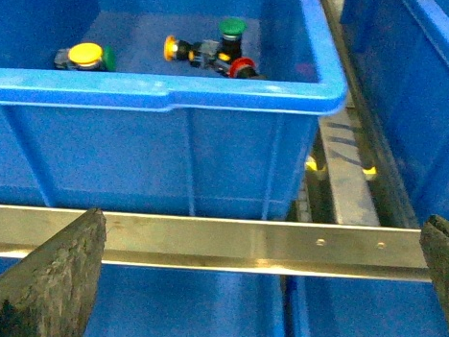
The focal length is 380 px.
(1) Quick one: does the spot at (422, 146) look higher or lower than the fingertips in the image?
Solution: The spot at (422, 146) is higher in the image.
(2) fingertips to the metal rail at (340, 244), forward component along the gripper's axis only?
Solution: Something like 16.9 centimeters.
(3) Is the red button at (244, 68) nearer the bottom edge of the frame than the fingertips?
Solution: No.
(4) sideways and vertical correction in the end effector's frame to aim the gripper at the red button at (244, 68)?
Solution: Aligning the claw with the red button at (244, 68) in the gripper frame takes 1.8 centimeters to the right and 11.3 centimeters down.
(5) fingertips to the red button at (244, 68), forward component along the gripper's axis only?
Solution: Something like 42.6 centimeters.
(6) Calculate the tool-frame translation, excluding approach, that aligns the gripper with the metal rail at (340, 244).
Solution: The gripper should go 9.3 centimeters to the right and 18.3 centimeters down.
